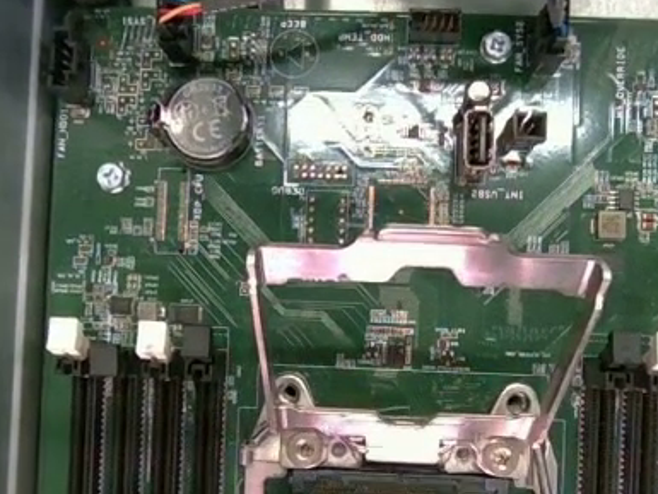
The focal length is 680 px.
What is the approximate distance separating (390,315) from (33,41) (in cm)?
11.0

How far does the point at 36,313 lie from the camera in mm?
168

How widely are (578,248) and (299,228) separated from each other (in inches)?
2.71

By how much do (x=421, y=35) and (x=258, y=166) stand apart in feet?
0.169

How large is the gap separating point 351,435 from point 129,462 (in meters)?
0.055

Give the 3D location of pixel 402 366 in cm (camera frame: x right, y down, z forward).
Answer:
(1.8, 2.9, 16.4)

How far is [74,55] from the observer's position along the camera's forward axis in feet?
0.555

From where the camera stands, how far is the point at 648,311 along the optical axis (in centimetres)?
16.3

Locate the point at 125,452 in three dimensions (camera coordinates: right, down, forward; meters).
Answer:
(-0.050, 0.050, 0.162)

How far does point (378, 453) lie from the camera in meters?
0.153

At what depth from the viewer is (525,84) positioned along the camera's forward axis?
0.172 m

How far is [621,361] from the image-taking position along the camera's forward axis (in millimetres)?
143

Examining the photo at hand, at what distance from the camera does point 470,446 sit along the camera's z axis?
0.155m

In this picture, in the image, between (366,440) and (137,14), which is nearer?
(366,440)

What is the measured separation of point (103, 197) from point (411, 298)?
0.081 metres

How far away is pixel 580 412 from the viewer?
0.159m

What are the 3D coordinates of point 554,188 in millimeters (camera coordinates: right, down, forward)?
(56, -14, 168)

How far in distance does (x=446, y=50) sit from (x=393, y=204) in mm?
41

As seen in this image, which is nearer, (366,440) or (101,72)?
(366,440)

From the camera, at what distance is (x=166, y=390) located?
163 mm
